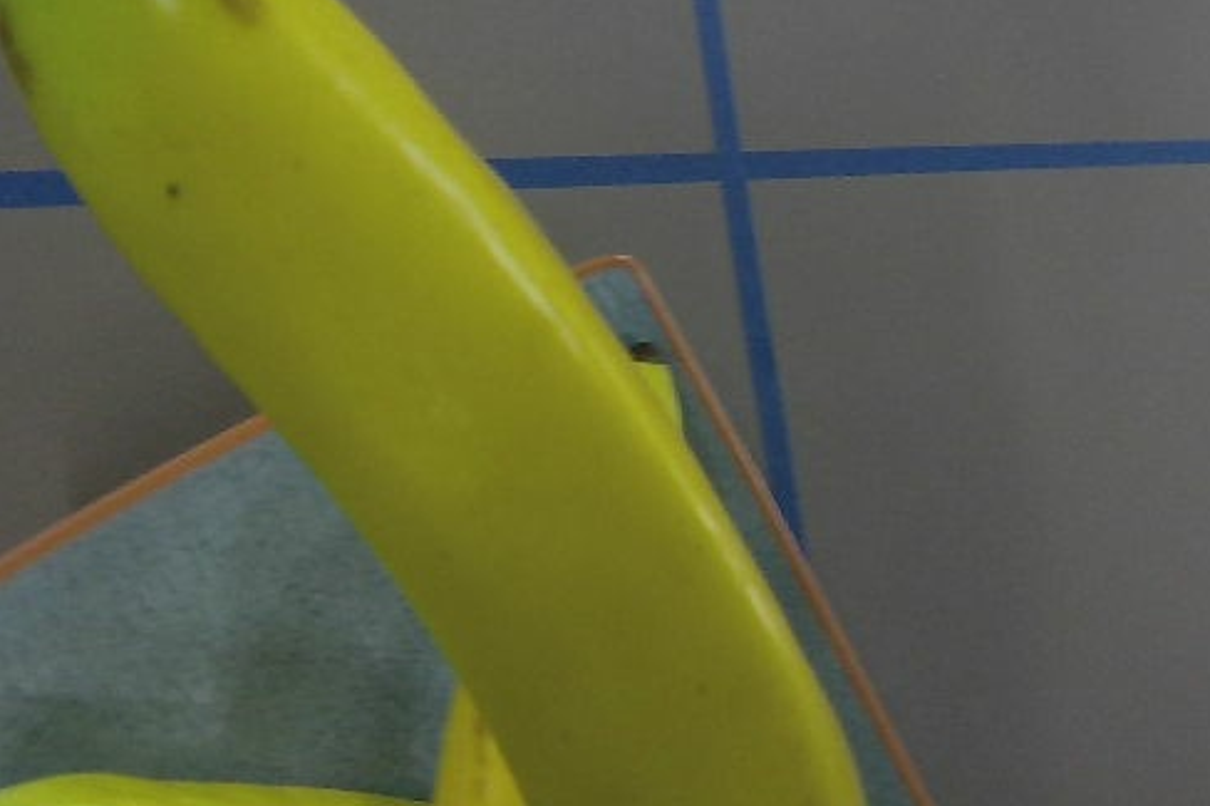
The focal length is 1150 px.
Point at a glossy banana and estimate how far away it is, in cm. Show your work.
Pixel: (348, 259)
Edges: (304, 457), (566, 270)
Span in pixels = sqrt((566 - 304)^2 + (457 - 270)^2) = 322 px
Actual span: about 3.3 cm
Depth = focal length * actual span / span in pixels = 1150 * 3.3 / 322 = 11.8 cm
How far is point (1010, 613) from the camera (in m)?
0.440
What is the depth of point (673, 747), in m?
0.117
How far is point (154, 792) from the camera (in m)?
0.252
